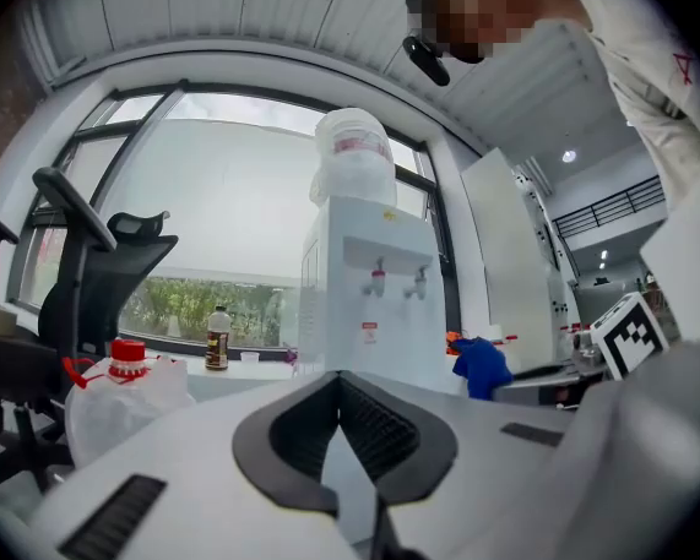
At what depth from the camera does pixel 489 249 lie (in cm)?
117.1

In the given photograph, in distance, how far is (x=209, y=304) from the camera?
0.83 metres

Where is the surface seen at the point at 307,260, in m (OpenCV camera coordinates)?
(-0.117, -0.054, 0.495)

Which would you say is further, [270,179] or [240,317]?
[270,179]

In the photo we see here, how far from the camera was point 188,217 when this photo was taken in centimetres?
81.7

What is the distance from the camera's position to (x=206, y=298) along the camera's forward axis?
0.82 m

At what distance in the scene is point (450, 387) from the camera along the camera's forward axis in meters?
0.86

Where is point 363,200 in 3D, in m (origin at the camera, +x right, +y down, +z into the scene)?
(0.030, -0.172, 0.381)

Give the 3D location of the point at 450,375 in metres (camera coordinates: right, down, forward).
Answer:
(0.547, 0.513, 0.871)

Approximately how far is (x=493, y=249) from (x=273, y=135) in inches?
72.18

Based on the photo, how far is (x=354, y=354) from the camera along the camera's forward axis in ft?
1.10

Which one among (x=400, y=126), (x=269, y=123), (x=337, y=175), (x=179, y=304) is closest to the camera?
(x=337, y=175)

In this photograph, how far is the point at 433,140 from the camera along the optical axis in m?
1.70

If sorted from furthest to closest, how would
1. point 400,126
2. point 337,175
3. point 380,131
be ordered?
point 400,126 → point 380,131 → point 337,175

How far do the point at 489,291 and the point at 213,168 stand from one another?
204.6 centimetres

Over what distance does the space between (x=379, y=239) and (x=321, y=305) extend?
0.580 feet

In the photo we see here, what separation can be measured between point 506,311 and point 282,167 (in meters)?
1.79

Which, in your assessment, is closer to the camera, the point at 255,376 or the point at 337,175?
the point at 337,175

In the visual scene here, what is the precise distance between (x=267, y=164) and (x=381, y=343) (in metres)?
1.32

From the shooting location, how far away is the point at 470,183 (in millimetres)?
1325

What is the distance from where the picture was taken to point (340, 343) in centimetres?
31.9

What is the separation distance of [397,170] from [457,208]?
62.3 centimetres

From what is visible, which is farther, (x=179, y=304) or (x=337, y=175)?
(x=179, y=304)
